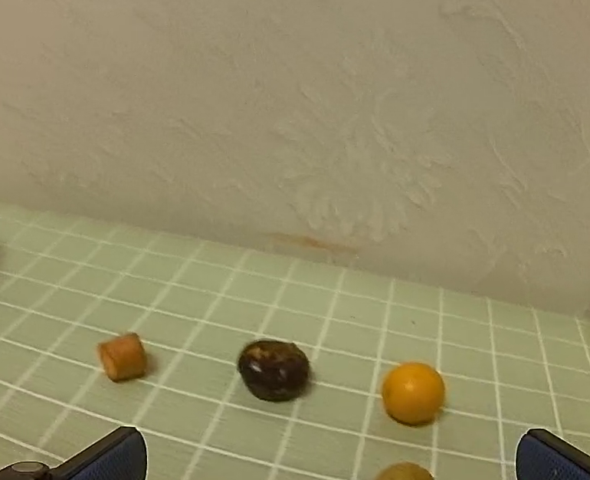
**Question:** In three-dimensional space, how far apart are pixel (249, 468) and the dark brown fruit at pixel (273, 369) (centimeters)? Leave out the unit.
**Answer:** 5.8

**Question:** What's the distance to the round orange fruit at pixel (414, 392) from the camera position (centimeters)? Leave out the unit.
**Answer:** 28.4

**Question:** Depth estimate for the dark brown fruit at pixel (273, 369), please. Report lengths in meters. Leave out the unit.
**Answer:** 0.297

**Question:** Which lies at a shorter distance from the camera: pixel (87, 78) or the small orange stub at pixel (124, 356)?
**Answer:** small orange stub at pixel (124, 356)

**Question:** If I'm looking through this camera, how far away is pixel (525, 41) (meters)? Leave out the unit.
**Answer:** 0.374

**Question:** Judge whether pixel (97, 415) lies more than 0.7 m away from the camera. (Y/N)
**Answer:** N

